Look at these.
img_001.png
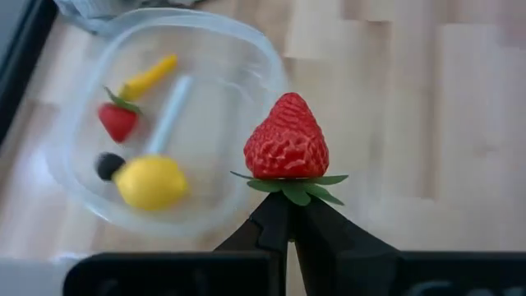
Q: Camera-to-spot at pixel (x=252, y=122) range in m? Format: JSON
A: {"answer_m": 0.240}
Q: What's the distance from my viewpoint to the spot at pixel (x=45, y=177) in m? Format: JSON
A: {"answer_m": 0.277}
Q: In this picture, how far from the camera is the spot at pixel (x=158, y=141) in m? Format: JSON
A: {"answer_m": 0.250}
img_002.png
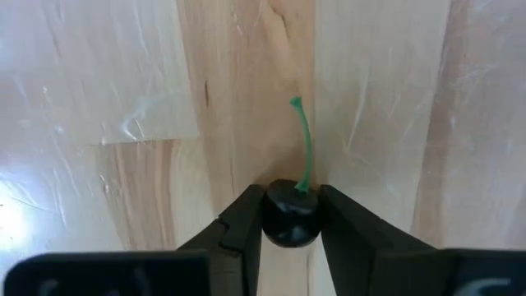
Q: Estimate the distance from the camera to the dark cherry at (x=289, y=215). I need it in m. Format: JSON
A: {"answer_m": 0.093}
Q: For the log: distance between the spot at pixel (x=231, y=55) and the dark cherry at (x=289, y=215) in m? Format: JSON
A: {"answer_m": 0.059}
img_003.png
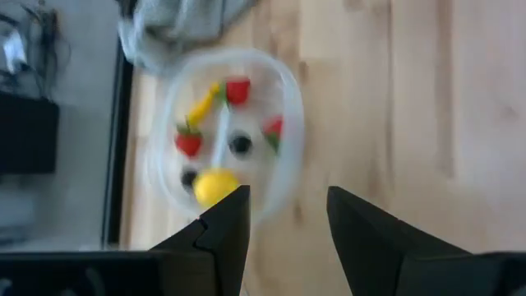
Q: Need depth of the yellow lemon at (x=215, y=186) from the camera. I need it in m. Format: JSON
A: {"answer_m": 0.288}
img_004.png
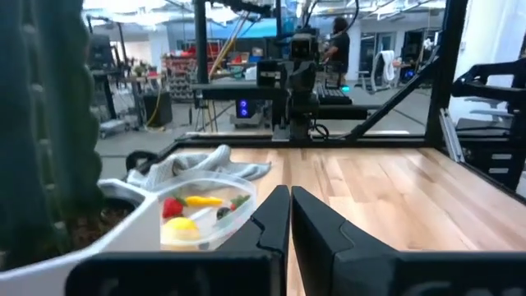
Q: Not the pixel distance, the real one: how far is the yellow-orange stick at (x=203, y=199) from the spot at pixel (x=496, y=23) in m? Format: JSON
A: {"answer_m": 4.414}
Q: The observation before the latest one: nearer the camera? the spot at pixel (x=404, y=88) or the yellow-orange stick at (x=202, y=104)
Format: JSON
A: {"answer": "spot at pixel (x=404, y=88)"}
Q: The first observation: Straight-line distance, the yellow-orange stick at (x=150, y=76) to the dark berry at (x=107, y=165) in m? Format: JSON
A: {"answer_m": 0.091}
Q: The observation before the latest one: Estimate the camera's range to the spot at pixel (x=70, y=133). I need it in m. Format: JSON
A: {"answer_m": 1.665}
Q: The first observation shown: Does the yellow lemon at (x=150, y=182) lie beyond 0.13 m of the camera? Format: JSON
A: {"answer": true}
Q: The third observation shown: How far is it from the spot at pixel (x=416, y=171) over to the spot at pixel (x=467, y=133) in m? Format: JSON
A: {"answer_m": 0.052}
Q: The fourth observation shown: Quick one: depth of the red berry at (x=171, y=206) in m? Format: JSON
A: {"answer_m": 0.464}
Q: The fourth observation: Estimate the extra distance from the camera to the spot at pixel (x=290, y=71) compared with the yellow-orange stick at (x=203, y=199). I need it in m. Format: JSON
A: {"answer_m": 0.076}
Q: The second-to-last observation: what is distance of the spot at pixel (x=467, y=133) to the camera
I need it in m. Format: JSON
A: {"answer_m": 0.228}
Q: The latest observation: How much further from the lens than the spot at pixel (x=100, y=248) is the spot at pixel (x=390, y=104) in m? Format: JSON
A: {"answer_m": 0.610}
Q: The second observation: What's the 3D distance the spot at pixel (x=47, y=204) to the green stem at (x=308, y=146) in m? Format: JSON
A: {"answer_m": 0.109}
